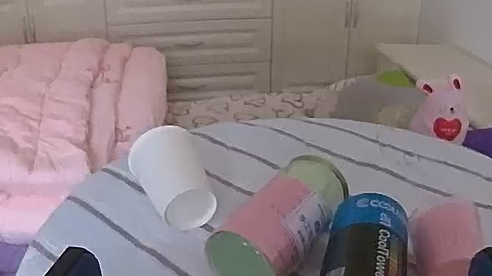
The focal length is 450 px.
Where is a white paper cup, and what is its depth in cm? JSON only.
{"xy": [176, 174], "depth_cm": 38.7}
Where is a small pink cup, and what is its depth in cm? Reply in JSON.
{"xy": [446, 250], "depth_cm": 31.1}
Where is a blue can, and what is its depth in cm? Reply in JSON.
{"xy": [367, 246], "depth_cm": 29.8}
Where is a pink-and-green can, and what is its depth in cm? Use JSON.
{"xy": [273, 236], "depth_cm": 31.3}
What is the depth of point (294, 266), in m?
0.323
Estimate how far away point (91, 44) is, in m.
1.491
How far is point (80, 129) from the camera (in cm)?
95.1
